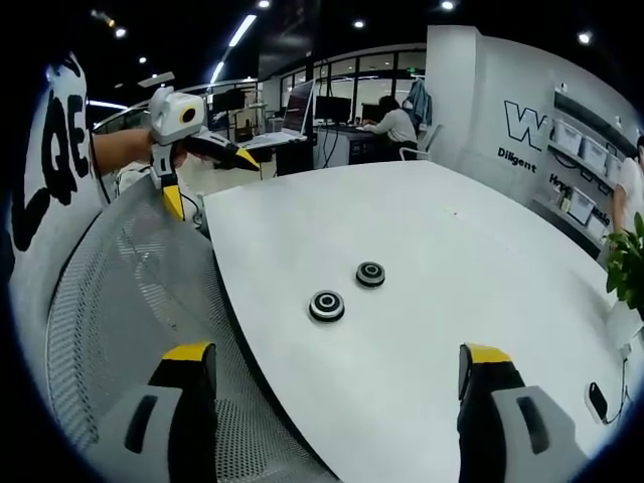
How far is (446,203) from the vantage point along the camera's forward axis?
0.594 meters

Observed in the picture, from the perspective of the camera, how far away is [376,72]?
2.891 meters

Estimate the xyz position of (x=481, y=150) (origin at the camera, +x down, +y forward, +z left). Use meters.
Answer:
(-1.120, 1.826, -1.732)

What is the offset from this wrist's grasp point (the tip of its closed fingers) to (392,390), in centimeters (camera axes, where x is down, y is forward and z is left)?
(9.1, 5.7, -6.1)

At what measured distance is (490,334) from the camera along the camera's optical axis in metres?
0.228

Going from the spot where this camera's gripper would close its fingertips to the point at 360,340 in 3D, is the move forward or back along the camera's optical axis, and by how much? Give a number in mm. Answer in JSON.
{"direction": "forward", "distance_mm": 111}

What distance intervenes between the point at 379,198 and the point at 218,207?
0.441 metres

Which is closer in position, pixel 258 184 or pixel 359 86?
pixel 258 184

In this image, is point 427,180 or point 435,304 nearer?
point 435,304

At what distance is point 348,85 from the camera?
3.444 metres

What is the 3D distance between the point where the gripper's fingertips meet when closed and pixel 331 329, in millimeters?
129

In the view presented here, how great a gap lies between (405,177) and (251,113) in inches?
167.31

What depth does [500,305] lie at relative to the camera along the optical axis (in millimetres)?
270

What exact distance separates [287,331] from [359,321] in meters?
0.092

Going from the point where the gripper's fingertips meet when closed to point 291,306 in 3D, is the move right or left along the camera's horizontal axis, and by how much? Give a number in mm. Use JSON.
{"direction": "left", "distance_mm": 58}

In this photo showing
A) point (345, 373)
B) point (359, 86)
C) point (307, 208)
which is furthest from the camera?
point (359, 86)

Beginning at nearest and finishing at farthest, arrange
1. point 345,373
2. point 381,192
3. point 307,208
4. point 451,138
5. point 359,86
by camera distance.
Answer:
point 345,373, point 307,208, point 381,192, point 451,138, point 359,86

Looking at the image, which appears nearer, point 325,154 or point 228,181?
point 325,154

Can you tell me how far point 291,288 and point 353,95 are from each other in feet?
14.506

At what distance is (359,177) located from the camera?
0.719 metres

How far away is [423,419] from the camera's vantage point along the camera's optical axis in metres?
0.150

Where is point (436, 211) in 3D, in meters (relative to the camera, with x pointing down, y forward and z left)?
(-0.099, 0.539, -0.292)

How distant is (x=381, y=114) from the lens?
1911 mm

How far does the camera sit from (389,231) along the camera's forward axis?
43.7 centimetres

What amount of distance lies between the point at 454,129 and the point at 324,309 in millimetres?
2587

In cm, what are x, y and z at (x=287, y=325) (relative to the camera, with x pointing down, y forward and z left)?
(9.8, 25.0, 5.5)

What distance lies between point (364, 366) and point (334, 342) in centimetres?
4.7
